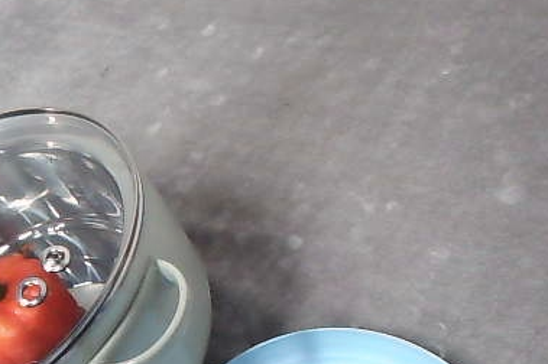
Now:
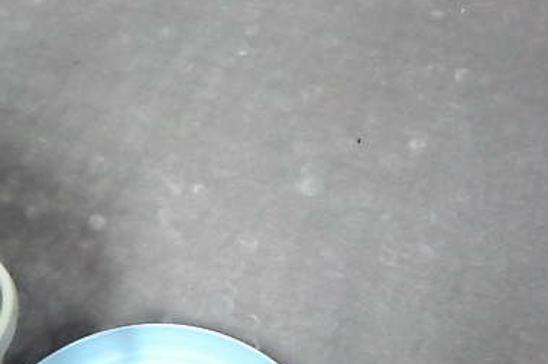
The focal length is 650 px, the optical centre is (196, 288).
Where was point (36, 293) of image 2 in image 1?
[240, 306]
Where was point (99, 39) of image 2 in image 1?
[308, 81]
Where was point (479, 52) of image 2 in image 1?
out of view
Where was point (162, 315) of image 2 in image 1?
[348, 324]
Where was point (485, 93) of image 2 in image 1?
out of view
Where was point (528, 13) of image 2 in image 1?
out of view
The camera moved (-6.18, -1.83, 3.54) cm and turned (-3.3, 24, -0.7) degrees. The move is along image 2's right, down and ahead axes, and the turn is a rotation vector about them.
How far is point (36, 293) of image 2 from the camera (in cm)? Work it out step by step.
Match in image 1: (240, 306)
Lens distortion: small
Corrected for the turn = (240, 306) rotated by (3.3, -24, 0.7) degrees = (-42, 267)
Shift in x = -42 - 36 = -78 px
Pixels from centre = -42 - 196 = -238 px
Depth = (focal length * move right - pixels from centre * move ahead) / shift = (650 * (-6.18) - (-238) * 3.54) / (-78) = (-4017 - (-842.52)) / (-78) = -3174.48 / (-78) = 40.7 cm
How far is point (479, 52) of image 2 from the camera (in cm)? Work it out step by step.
Match in image 1: out of view, so can't triangulate
Depth: about 50.6 cm
